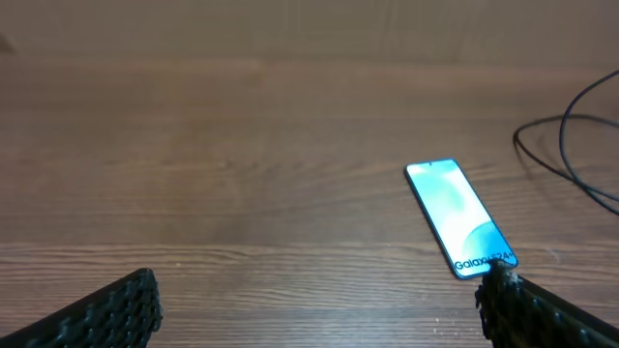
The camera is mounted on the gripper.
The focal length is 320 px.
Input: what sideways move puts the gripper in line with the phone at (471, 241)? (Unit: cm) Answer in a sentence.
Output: The left/right gap between the gripper fingers and the phone at (471, 241) measures 18.2 cm to the right.
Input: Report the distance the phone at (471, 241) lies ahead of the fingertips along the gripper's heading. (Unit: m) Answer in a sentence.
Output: Moving straight along its axis, the tool tip reaches the level of the phone at (471, 241) after 0.214 m.
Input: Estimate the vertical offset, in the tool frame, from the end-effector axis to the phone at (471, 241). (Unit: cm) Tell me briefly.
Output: You'd move 15.1 cm down.
